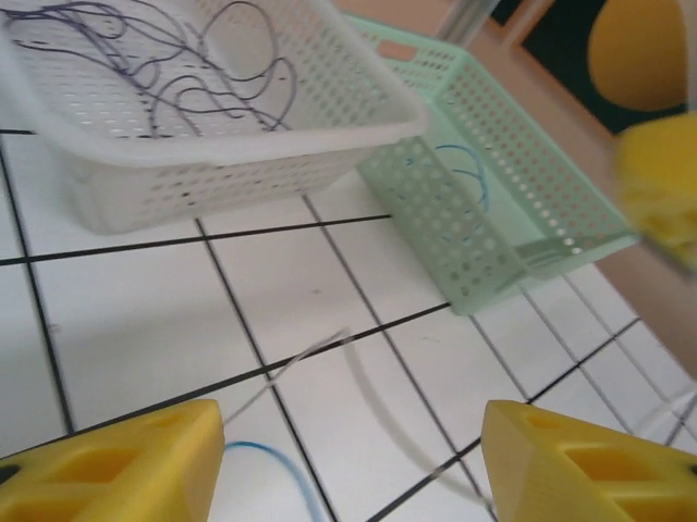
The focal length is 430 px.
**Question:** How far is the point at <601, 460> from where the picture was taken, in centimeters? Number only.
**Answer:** 7.1

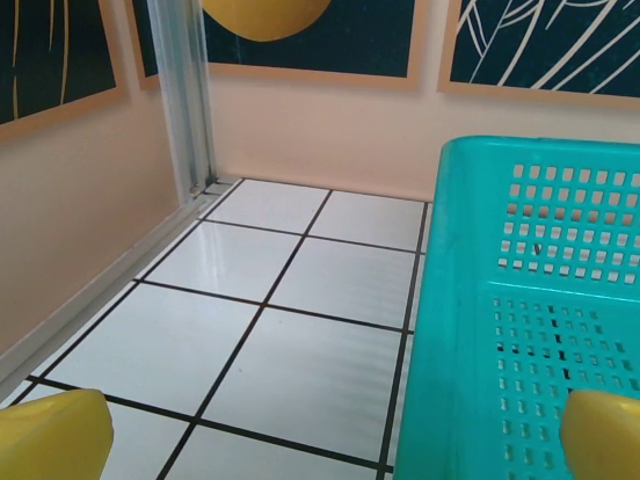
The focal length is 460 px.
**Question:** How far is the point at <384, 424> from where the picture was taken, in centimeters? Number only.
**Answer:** 23.7

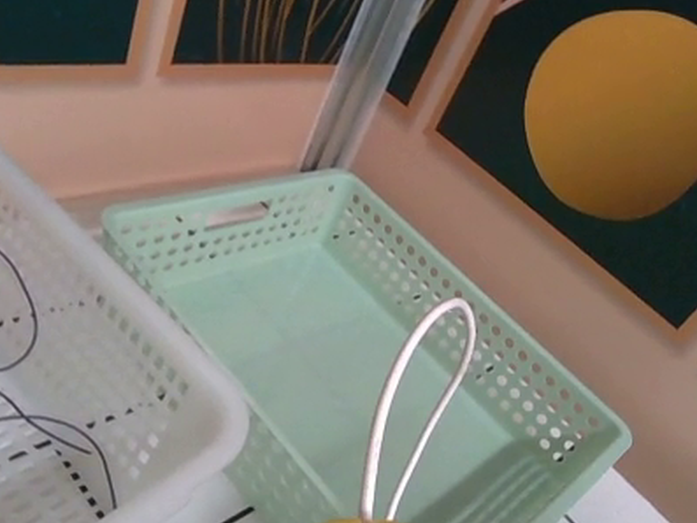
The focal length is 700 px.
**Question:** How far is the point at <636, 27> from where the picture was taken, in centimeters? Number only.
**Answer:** 57.9

